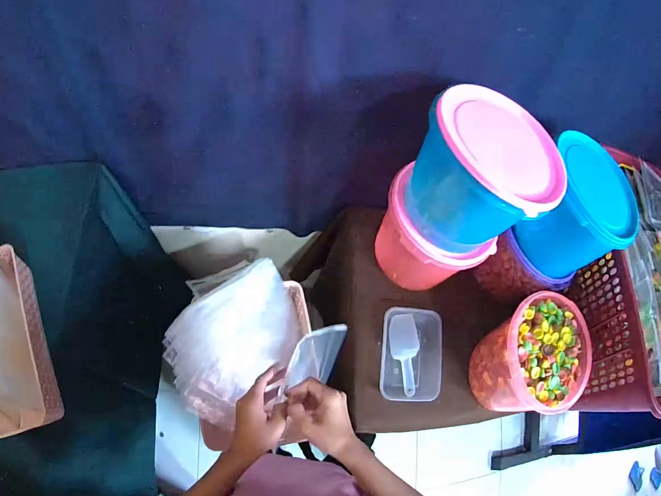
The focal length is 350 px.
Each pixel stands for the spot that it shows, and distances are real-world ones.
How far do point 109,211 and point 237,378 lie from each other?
0.448 m

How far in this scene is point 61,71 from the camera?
0.384m

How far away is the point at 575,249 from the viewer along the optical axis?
1.756ft

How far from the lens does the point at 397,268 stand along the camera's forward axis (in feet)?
2.324

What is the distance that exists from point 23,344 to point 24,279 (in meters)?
0.155

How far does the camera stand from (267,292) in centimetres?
66.6

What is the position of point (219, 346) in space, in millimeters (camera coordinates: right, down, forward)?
(-201, 184, 611)

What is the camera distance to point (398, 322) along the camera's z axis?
2.107 feet

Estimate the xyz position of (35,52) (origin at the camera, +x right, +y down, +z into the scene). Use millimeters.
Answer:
(-445, -319, 340)

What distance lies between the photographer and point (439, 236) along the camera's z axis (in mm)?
530

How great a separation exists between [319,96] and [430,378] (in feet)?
1.723

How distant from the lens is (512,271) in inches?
23.90

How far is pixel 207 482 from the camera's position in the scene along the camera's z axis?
323 millimetres

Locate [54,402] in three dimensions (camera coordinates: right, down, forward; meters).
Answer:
(-0.392, 0.239, 0.362)

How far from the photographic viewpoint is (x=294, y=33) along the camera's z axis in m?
0.418
